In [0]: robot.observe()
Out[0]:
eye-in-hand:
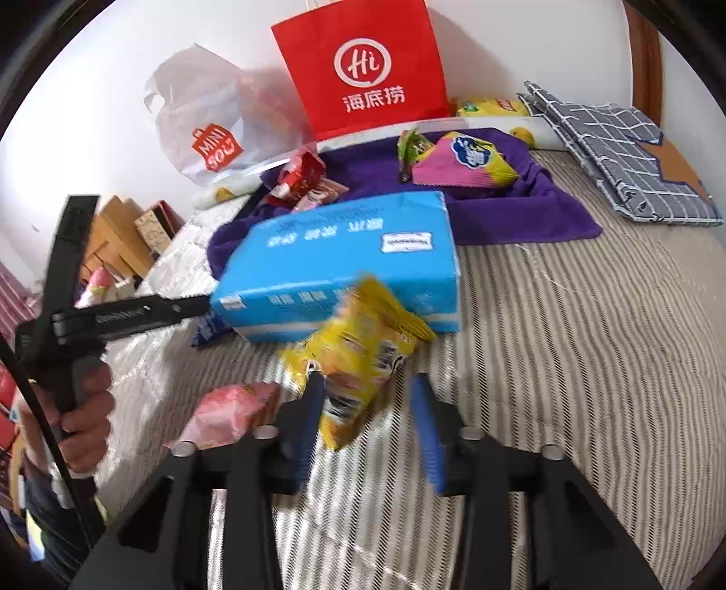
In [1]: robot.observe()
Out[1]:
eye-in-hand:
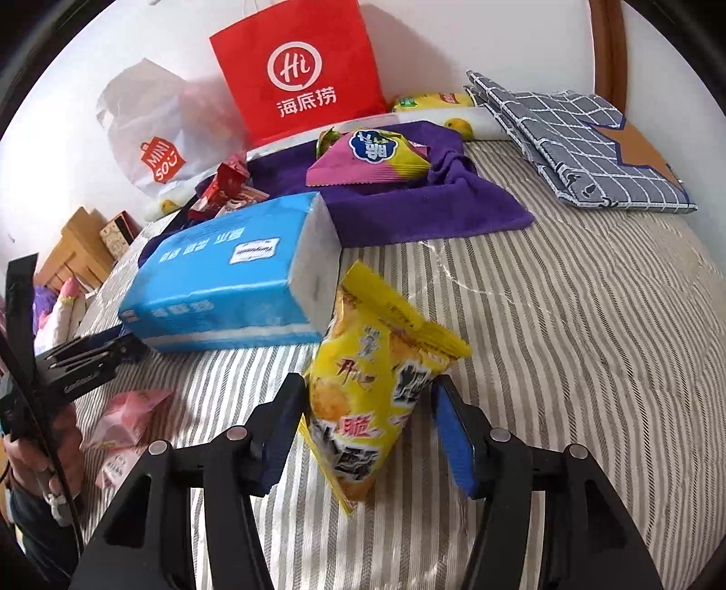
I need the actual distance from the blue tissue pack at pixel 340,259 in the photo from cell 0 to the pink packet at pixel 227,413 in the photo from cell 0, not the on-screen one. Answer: 10.6 centimetres
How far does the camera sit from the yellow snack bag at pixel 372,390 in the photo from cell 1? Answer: 9.7 centimetres
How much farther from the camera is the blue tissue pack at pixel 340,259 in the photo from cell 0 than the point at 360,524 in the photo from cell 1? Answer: 5.4 centimetres
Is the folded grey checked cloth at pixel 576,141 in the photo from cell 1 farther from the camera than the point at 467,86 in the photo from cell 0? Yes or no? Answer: no
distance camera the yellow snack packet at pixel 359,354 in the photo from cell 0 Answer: 12.8 centimetres
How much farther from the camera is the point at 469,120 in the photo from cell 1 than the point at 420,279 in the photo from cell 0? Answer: 16.3 centimetres
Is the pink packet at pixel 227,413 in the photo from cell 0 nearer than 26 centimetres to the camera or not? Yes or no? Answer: yes
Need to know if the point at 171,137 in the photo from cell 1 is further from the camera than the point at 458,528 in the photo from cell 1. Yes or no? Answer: yes
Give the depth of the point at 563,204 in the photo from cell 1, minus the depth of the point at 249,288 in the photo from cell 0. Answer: 4.1 centimetres
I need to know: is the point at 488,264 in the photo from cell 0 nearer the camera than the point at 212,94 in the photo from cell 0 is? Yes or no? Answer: yes
